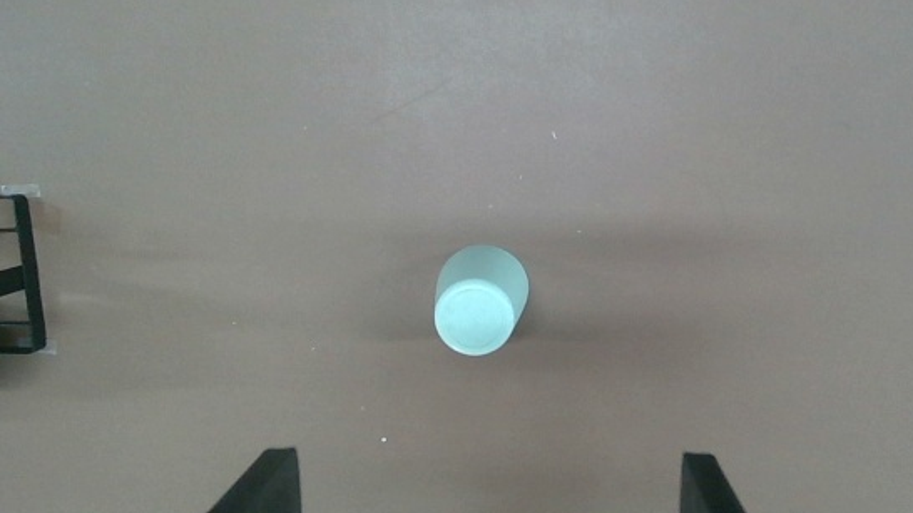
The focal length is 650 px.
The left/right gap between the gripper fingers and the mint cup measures 1.1 inches to the left.
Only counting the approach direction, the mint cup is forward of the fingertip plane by 11.2 inches.
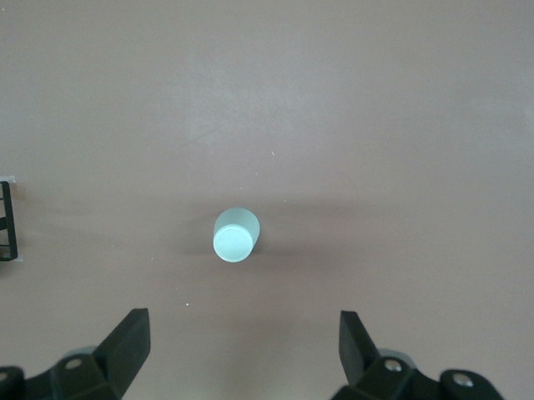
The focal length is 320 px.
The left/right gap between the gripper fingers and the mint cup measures 1.2 inches to the left.
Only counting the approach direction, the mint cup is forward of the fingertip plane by 11.3 inches.
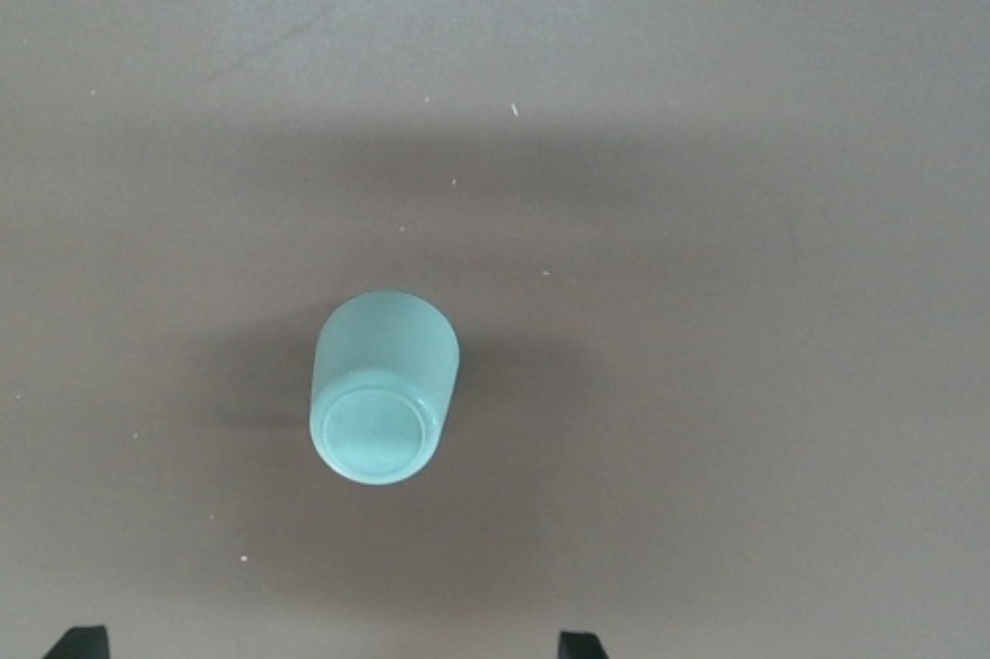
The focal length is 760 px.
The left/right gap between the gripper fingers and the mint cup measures 0.5 inches to the right.
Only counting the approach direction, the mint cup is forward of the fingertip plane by 7.1 inches.
